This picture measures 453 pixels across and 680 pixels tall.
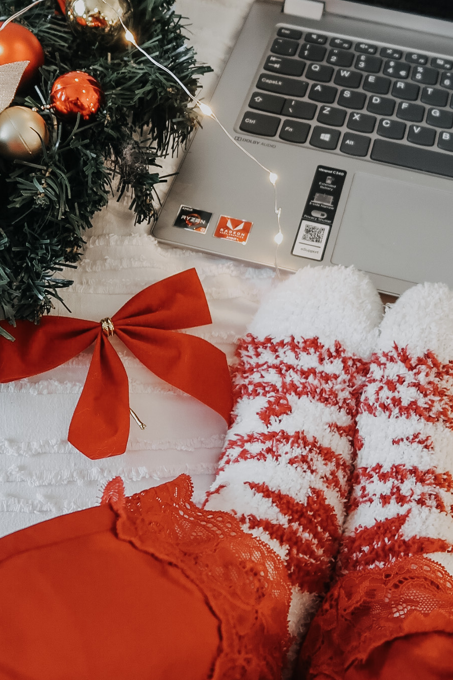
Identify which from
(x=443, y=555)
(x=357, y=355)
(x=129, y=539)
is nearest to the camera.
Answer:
(x=129, y=539)

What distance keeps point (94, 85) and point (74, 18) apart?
2.9 inches

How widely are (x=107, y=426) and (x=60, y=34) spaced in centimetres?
27

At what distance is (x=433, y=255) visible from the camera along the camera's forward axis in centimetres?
56

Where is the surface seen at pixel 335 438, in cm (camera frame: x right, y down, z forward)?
(9, 8, 58)

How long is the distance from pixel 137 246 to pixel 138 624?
0.30 metres

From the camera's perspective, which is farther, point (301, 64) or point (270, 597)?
point (301, 64)

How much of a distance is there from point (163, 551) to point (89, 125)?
26 cm

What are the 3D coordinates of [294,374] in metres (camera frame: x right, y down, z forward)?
(0.05, 0.03, 0.58)

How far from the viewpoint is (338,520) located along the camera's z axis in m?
0.56

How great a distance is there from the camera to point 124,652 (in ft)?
1.18

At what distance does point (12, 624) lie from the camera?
358 mm

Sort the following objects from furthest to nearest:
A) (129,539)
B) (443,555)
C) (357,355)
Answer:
1. (357,355)
2. (443,555)
3. (129,539)

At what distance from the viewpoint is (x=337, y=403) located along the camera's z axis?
1.94 feet

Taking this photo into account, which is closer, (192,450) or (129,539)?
(129,539)

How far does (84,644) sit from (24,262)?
0.73ft

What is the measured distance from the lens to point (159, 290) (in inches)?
21.5

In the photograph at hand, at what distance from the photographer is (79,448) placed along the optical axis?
1.68ft

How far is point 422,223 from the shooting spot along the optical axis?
1.87 ft

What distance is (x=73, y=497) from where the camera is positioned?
1.67ft

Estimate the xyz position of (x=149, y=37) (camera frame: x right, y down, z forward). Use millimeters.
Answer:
(-55, -216, 514)

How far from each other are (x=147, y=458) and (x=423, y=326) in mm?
229

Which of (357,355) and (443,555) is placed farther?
(357,355)
